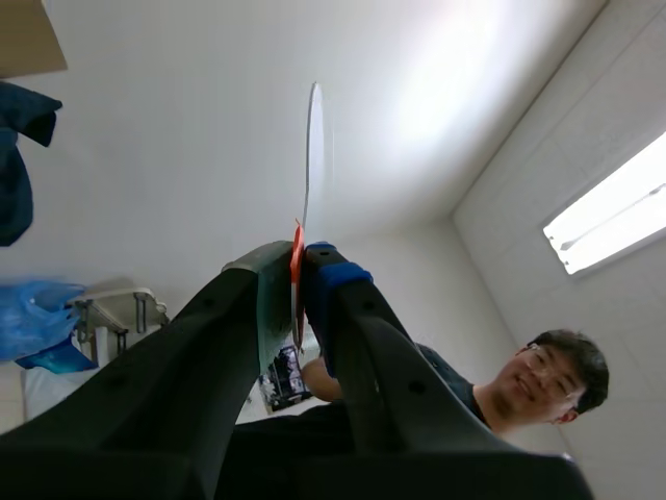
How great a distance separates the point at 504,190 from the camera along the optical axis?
7.020 feet

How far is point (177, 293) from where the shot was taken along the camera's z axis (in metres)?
2.24

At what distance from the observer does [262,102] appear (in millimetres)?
1255

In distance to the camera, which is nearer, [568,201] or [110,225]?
[110,225]

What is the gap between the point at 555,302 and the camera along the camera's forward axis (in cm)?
205.0

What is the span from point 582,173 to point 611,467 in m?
1.49

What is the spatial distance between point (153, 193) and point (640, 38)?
1.74m

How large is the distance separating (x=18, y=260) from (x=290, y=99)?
3.960ft

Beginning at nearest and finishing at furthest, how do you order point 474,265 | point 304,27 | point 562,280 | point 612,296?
1. point 304,27
2. point 612,296
3. point 562,280
4. point 474,265

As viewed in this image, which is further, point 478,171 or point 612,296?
point 478,171

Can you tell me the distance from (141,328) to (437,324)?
5.425ft

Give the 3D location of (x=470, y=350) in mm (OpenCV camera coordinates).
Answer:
(788, 618, 2435)

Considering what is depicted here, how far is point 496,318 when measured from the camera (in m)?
2.51

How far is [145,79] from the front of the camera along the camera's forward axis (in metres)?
1.05

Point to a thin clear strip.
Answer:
[313, 155]

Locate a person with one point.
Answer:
(541, 385)

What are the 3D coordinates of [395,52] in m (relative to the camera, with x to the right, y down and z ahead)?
(0.176, -0.608, 1.262)

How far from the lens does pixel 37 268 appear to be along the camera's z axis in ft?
5.27

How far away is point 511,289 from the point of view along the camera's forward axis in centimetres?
232.8
